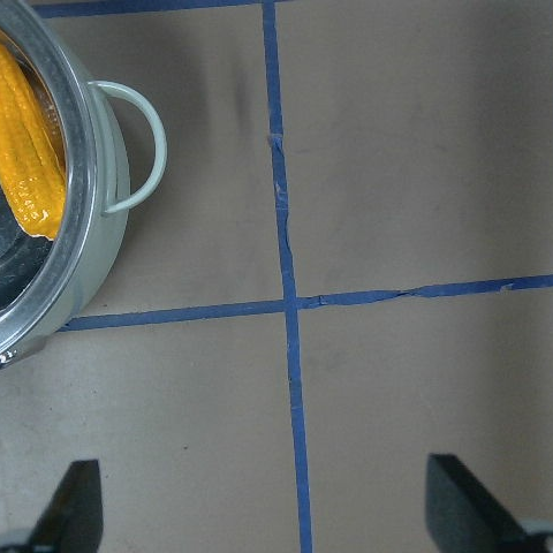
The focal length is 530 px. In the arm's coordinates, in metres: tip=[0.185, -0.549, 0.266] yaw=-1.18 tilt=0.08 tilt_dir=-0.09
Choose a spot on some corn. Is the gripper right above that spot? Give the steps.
Corn: pixel (6, 108)
Where the gripper would land: (224, 342)
Gap right in the image ≈ -0.131 m
Gap up in the image ≈ 0.157 m
Image right, in the arm's axes = (cos(yaw), sin(yaw)) = (cos(-1.18), sin(-1.18)) = (0.381, -0.925)
Image up, in the arm's axes = (-sin(yaw), cos(yaw)) = (0.925, 0.381)
Move = gap right * image right + gap up * image up = -0.131 * (0.381, -0.925) + 0.157 * (0.925, 0.381) = (0.095, 0.181) m
New position = tip + move = (0.185, -0.549) + (0.095, 0.181) = (0.280, -0.368) m
Length of the move = sqrt(0.095^2 + 0.181^2) = 0.204 m
Lined up (within 0.02 m)? 0.204 >= 0.02, so no
